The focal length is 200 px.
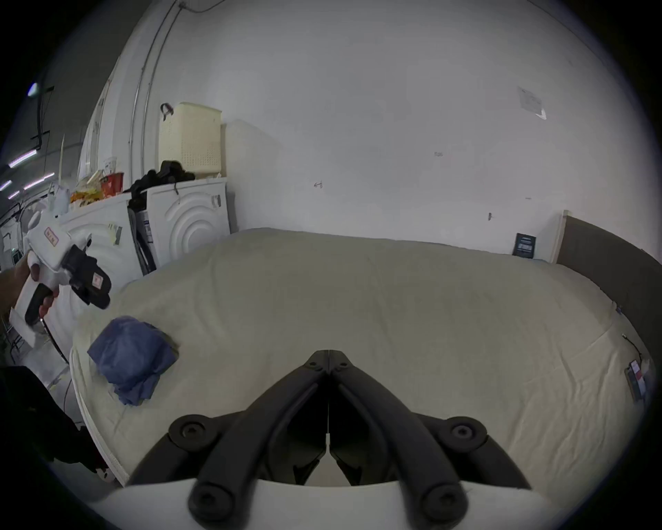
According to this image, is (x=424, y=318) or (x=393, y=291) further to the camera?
(x=393, y=291)

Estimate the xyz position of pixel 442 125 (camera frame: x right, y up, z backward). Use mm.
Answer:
(571, 713, -726)

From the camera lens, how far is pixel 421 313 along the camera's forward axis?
38.9 cm

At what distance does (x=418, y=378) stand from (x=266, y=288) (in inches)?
15.69

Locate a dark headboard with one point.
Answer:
(610,259)

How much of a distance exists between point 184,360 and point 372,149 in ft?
3.610

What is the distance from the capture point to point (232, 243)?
2.823ft

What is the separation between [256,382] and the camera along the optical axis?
241mm

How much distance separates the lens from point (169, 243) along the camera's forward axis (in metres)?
0.736

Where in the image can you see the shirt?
(130, 354)

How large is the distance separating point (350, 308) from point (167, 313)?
0.445 meters

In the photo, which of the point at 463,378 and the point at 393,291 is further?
the point at 393,291

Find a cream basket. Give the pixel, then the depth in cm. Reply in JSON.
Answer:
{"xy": [189, 140], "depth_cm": 77.0}

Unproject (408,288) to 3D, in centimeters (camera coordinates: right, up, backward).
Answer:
(20.2, -6.2, -48.7)

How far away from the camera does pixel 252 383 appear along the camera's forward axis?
0.781ft

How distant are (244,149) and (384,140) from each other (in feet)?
2.909

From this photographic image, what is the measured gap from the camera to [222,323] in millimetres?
354

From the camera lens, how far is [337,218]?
1.085 metres

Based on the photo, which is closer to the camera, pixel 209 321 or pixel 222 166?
pixel 209 321

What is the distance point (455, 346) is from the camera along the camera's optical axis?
290 mm
